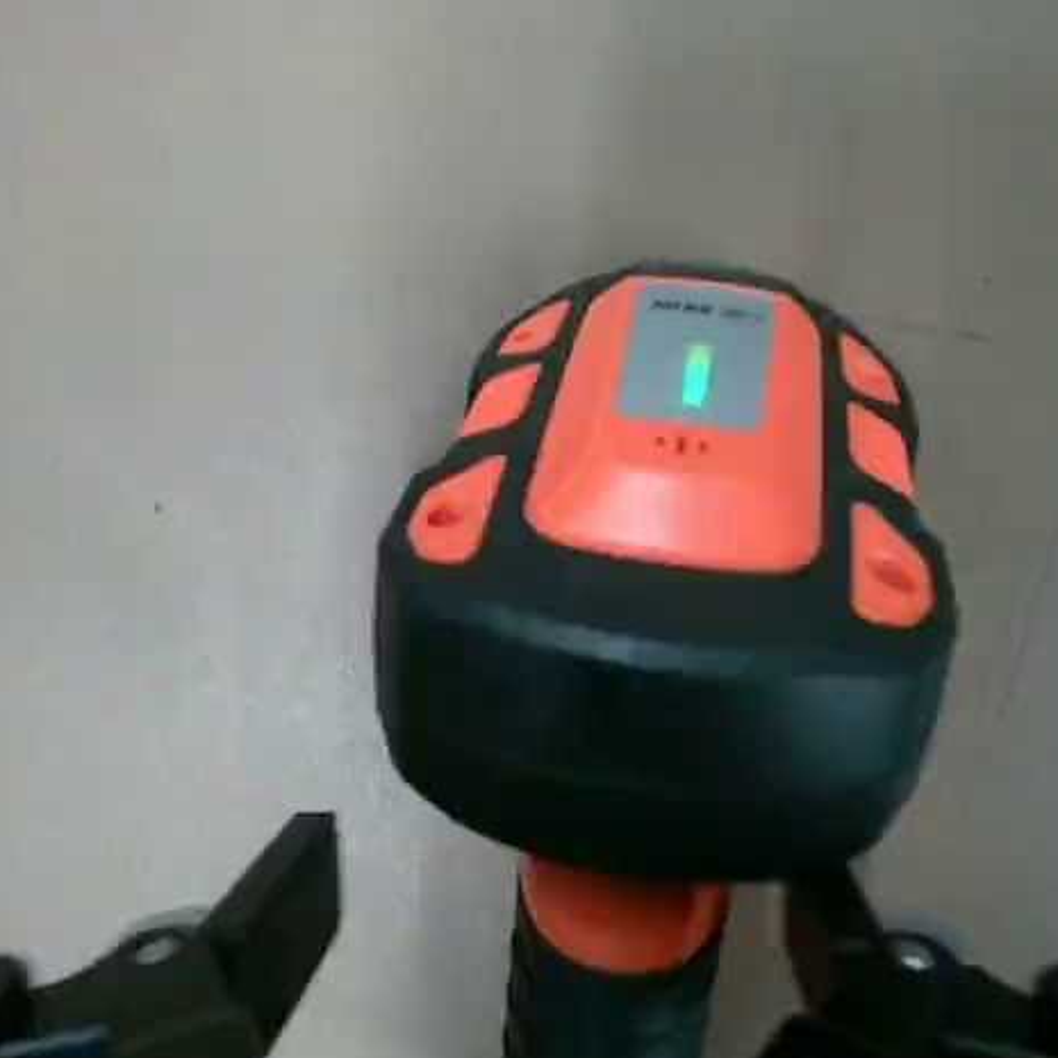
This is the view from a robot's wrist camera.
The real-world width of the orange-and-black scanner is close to 6.6 cm.
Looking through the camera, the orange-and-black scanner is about 9.1 cm away.
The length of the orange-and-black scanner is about 9.8 cm.
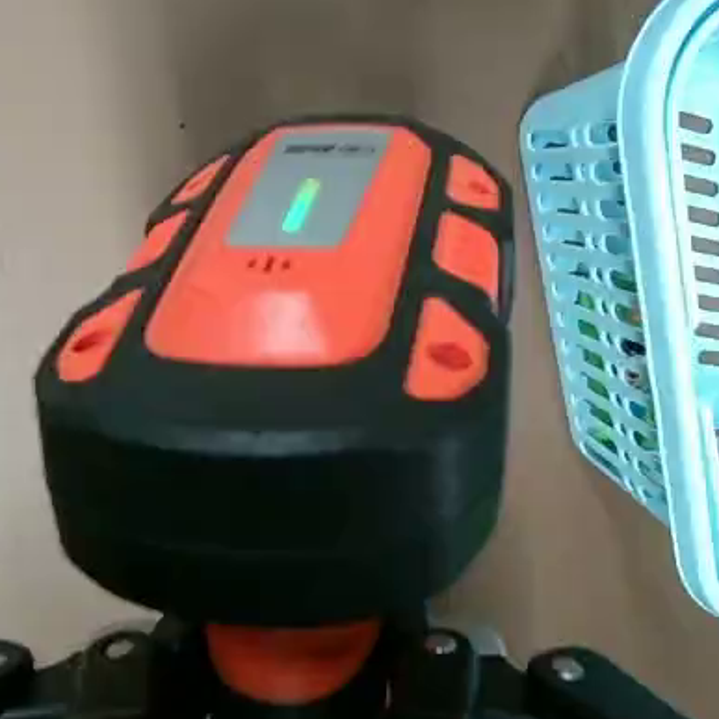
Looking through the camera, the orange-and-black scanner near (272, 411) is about 8.0 cm away.
